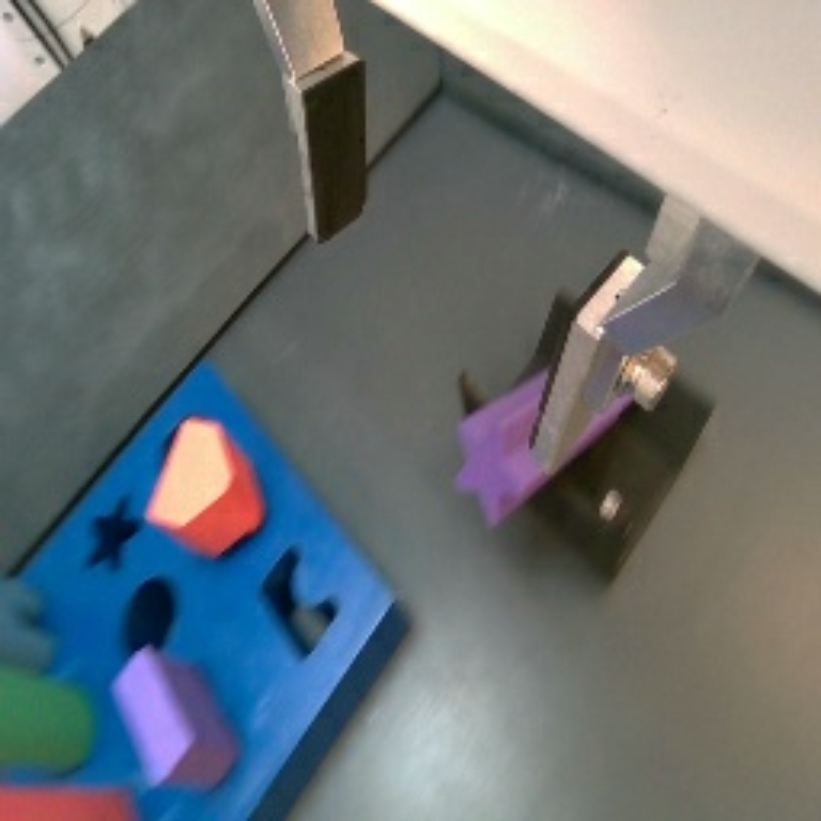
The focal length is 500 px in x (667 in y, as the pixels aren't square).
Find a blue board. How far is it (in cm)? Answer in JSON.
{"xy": [287, 703], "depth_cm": 29.3}
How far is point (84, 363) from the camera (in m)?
0.445
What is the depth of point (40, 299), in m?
0.430
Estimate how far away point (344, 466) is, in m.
0.403
